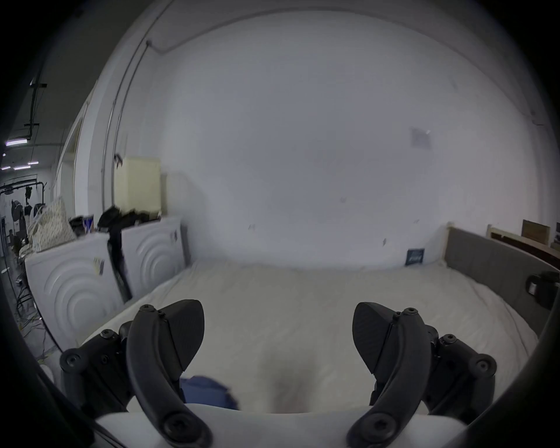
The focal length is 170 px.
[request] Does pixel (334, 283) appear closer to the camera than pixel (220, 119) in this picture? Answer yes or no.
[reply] yes
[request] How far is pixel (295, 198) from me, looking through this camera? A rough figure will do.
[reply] 113 cm
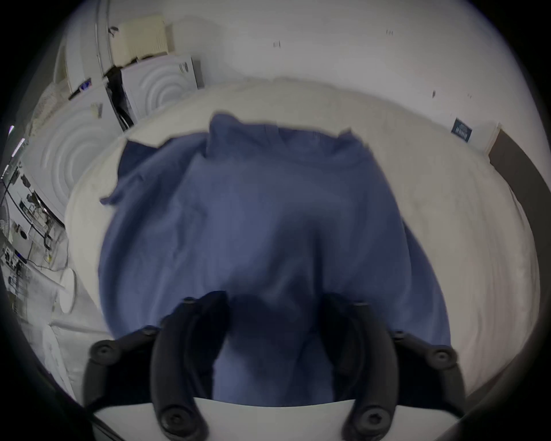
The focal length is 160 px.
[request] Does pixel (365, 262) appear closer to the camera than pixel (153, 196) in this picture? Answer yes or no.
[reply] yes
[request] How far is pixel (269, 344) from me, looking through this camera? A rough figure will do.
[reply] 9 cm
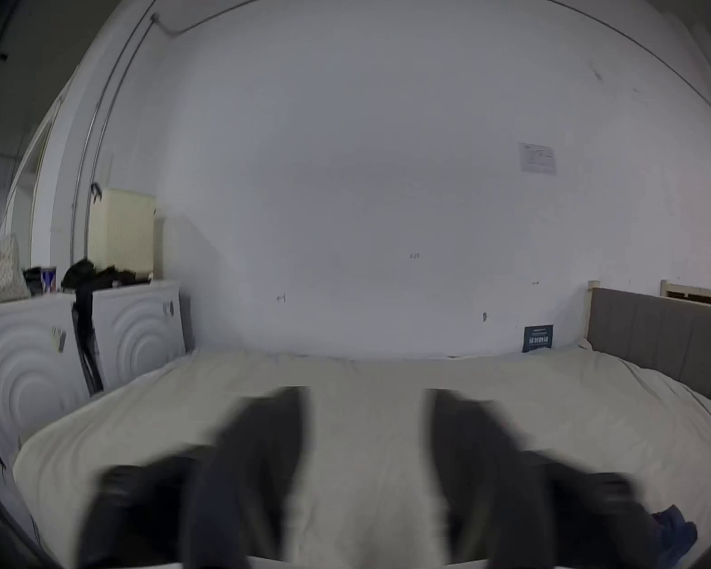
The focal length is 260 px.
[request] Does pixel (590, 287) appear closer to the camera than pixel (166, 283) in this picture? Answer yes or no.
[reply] yes
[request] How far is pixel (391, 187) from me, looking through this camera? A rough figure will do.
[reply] 113 cm
